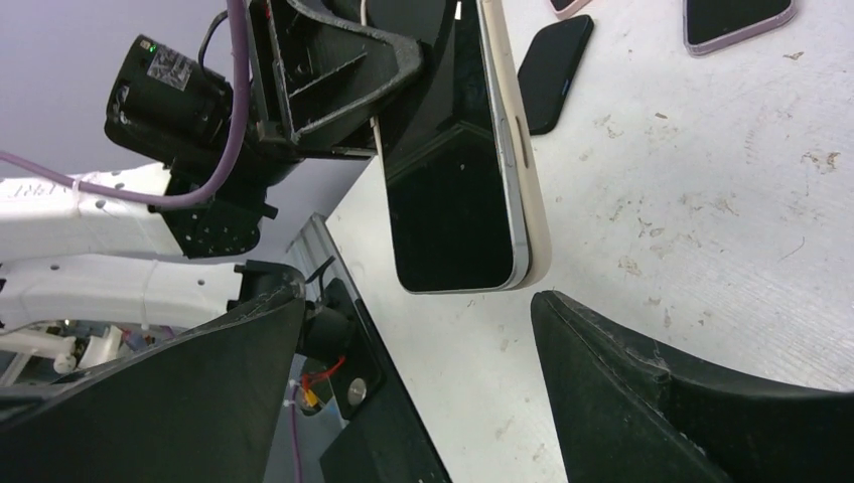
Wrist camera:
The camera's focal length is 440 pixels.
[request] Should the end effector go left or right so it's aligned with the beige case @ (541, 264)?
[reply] Right.
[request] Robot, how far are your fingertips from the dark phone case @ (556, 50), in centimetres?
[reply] 43.9 cm.
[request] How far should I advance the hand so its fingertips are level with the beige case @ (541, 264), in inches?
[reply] 0.3 in.
